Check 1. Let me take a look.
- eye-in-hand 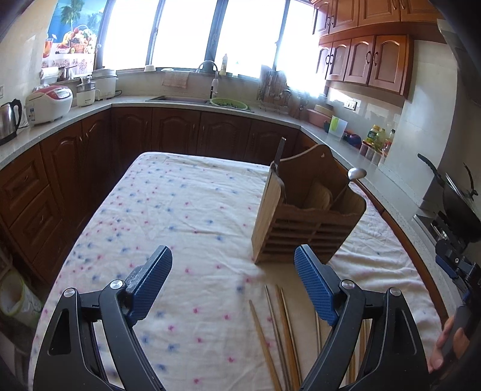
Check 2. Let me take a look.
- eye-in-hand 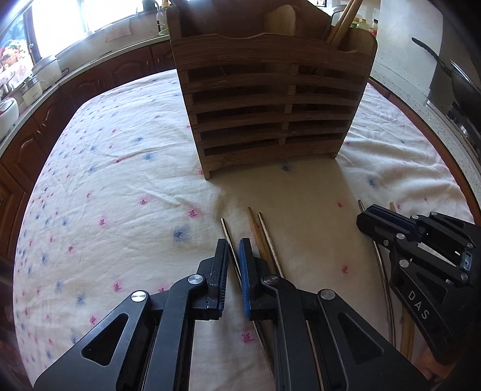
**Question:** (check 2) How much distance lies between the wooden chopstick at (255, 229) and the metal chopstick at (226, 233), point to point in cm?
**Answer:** 2.1 cm.

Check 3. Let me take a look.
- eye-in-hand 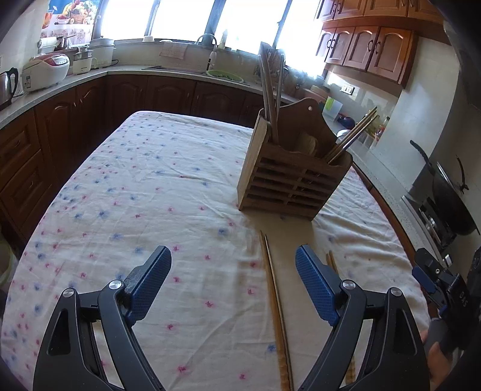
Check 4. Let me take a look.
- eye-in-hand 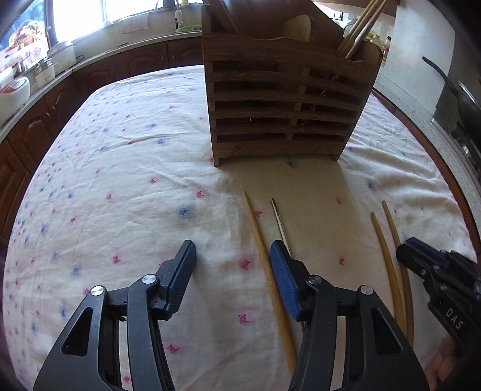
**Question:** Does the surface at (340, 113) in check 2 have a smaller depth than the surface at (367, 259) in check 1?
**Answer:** Yes.

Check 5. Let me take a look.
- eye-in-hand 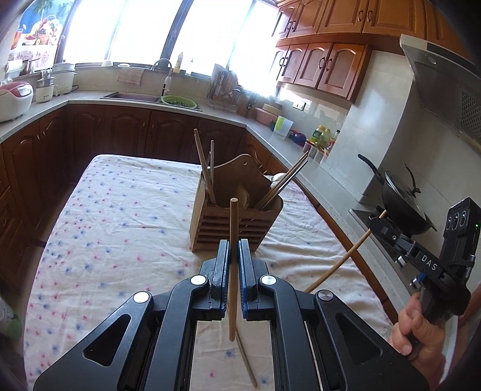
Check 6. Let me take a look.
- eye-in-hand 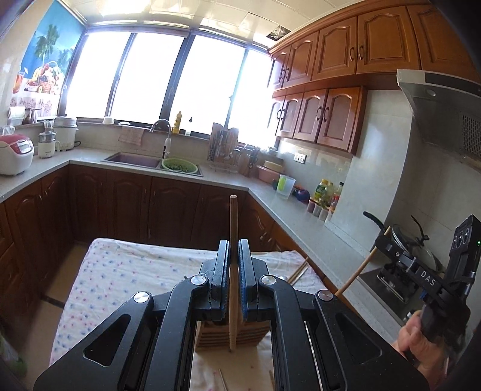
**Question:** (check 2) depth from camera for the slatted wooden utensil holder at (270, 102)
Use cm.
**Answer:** 11.1 cm.

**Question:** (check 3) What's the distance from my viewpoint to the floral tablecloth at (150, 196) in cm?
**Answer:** 25.5 cm.

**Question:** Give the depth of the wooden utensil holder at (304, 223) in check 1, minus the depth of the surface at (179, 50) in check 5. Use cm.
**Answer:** -115.0 cm.

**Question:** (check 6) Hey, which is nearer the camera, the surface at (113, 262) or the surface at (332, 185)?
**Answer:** The surface at (113, 262).

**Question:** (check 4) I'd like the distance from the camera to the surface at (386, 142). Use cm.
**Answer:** 21.9 cm.

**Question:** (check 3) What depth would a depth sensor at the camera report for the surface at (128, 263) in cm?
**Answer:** 17.3 cm.

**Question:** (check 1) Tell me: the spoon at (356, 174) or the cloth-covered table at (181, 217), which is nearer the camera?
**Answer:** The spoon.

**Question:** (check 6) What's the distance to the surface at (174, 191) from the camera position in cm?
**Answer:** 127.2 cm.

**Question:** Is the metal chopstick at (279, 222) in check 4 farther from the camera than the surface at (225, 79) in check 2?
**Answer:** Yes.

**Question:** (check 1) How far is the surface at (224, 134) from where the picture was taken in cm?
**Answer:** 124.7 cm.

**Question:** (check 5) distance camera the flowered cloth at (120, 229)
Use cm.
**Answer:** 31.5 cm.

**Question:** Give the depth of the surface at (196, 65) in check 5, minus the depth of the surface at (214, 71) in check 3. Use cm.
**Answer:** 31.0 cm.

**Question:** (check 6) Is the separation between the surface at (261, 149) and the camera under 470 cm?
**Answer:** Yes.

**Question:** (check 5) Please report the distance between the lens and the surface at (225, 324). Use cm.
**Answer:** 24.0 cm.

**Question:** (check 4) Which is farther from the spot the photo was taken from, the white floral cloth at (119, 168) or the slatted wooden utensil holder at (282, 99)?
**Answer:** The white floral cloth.

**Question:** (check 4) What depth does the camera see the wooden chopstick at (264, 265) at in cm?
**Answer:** 11.8 cm.

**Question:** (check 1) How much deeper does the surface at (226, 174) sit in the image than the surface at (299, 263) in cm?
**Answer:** 38.3 cm.

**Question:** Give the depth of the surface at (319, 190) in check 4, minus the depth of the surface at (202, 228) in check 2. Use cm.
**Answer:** 2.2 cm.

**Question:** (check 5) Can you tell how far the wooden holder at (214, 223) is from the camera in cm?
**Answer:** 31.0 cm.

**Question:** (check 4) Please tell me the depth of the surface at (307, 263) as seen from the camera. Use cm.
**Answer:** 11.8 cm.

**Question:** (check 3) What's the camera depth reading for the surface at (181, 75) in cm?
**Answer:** 100.9 cm.

